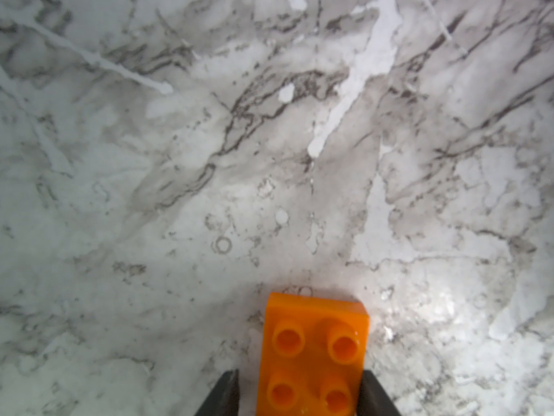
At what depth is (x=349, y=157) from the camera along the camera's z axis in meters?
0.08

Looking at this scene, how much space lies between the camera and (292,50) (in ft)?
0.26

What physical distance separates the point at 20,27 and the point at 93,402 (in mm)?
107

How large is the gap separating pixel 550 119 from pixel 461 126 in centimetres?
2.5

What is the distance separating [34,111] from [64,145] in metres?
0.01

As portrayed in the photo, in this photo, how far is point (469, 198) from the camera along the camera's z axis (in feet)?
0.26

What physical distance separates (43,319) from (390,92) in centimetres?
12.4

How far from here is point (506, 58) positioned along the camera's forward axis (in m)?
0.08

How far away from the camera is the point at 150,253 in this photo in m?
0.09

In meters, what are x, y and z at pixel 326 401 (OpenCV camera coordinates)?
(0.014, 0.050, 0.073)

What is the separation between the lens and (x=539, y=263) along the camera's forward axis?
0.08 m

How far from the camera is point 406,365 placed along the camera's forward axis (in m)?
0.09

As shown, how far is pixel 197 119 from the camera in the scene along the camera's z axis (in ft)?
0.27

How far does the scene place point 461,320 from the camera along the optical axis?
0.274 ft

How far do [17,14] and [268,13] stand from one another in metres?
0.07

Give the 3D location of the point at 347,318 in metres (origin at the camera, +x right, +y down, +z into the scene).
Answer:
(0.020, 0.029, 0.075)

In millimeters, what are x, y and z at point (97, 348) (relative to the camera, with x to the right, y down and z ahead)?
(-58, 43, 91)

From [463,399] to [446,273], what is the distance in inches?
1.65
